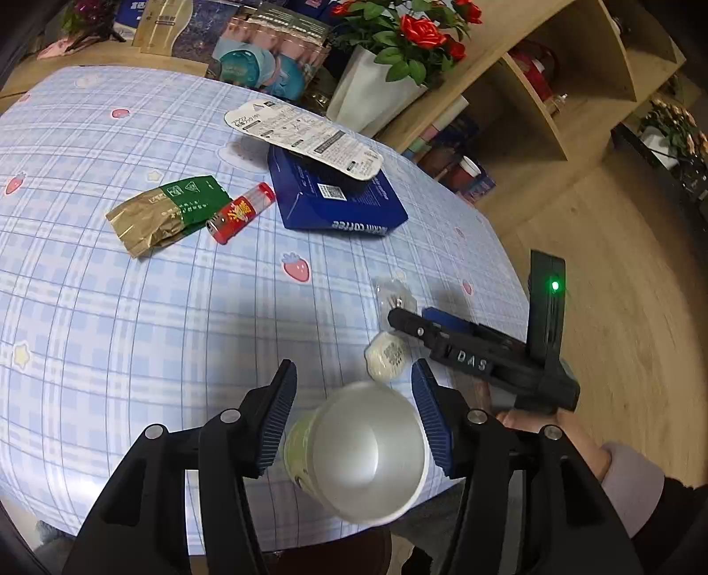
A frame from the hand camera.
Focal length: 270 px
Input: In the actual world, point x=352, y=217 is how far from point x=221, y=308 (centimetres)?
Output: 14.8 centimetres.
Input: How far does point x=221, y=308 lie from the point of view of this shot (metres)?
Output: 0.177 metres.
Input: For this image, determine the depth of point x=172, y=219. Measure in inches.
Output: 6.5 inches.
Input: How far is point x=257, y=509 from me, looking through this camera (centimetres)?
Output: 12.1 centimetres.
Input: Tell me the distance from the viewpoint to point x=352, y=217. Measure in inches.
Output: 10.1 inches.
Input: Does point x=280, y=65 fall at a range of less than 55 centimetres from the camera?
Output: Yes.
